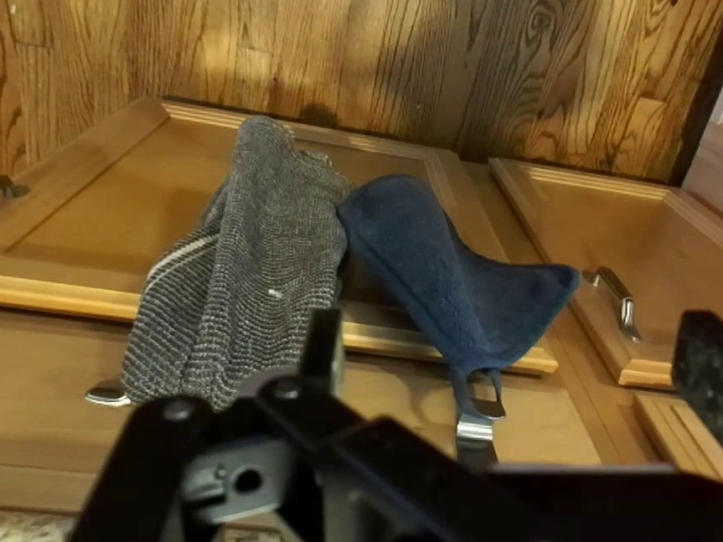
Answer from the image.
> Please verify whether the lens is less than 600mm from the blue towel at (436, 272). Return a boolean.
true
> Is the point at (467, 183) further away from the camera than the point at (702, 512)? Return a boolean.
true
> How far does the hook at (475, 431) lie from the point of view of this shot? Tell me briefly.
339mm.
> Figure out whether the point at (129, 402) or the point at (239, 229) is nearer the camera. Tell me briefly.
That would be the point at (129, 402).
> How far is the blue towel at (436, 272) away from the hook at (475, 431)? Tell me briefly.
Looks like 128mm.
